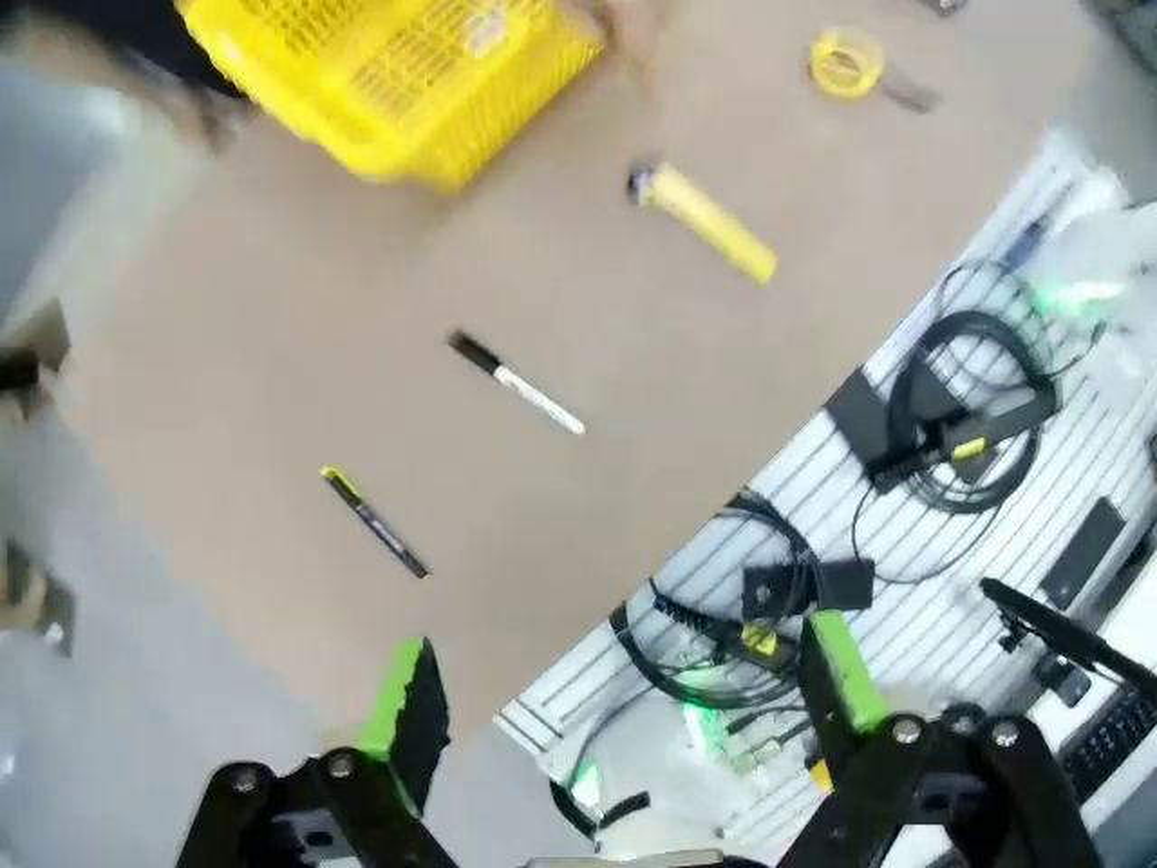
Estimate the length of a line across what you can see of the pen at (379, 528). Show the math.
True span ≈ 13.2 cm
Edges: (326, 467), (423, 578)
Apparent span = √((423 − 326)² + (578 − 467)²) = 147 px
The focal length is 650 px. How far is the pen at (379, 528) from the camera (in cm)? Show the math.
Depth = focal length × true span ÷ apparent span = 650 × 13.2 ÷ 147 = 58.4 cm
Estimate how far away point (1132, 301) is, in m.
0.563
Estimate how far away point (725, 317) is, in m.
0.526
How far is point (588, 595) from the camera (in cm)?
56.2
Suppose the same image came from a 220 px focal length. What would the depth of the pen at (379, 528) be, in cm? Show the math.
Depth = focal length × true span ÷ apparent span = 220 × 13.2 ÷ 147 = 19.8 cm
